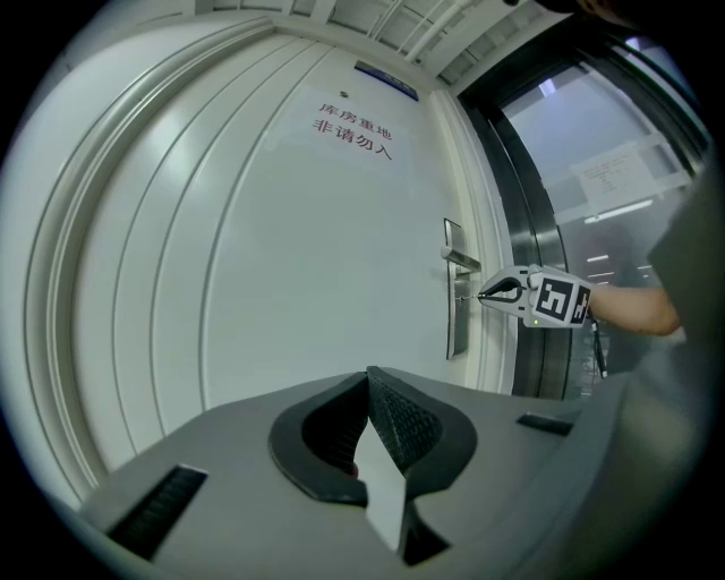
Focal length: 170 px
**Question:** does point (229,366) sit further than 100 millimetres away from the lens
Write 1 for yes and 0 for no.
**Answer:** 1

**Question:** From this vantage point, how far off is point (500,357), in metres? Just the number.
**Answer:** 0.363

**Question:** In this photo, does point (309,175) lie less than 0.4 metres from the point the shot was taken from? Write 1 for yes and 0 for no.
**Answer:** 1

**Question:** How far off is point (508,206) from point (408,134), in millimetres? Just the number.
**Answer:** 509

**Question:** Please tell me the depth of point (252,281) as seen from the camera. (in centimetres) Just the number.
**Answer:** 19.3

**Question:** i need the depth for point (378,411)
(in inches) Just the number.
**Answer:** 3.5

